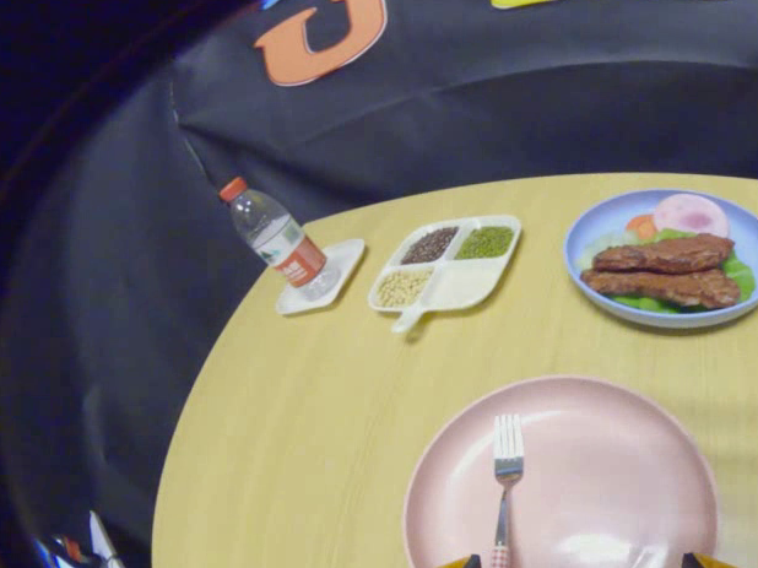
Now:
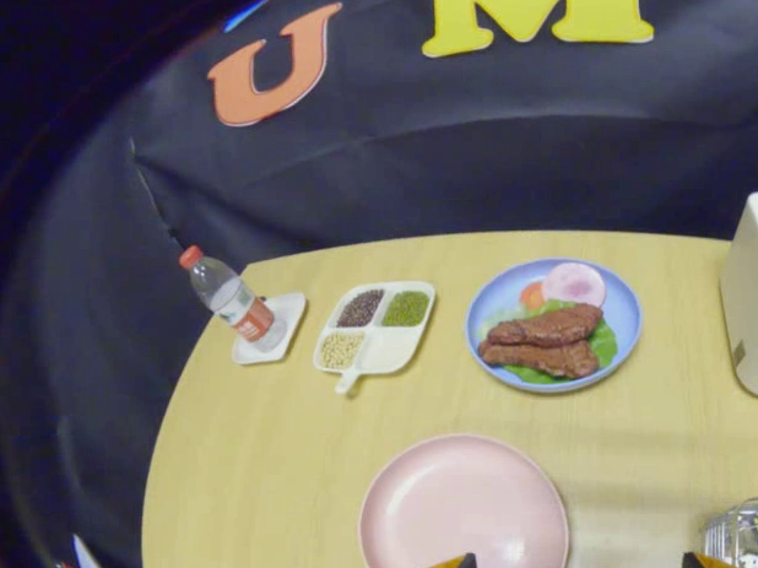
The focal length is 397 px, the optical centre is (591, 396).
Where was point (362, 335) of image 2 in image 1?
[430, 270]
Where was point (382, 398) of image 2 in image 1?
[451, 339]
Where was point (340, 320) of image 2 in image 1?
[404, 259]
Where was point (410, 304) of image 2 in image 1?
[490, 238]
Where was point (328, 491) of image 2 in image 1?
[369, 454]
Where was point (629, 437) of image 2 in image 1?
out of view
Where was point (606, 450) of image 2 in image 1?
[756, 402]
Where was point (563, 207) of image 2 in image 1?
[659, 154]
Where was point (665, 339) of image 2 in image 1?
out of view
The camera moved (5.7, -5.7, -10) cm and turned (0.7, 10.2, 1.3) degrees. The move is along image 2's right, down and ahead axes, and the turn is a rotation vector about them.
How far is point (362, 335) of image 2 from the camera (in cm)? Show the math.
Match in image 1: (430, 270)
Lens distortion: too large to triangulate
Estimated depth ≈ 44.6 cm
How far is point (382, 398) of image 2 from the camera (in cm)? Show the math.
Match in image 1: (451, 339)
Lens distortion: too large to triangulate
Estimated depth ≈ 42.3 cm
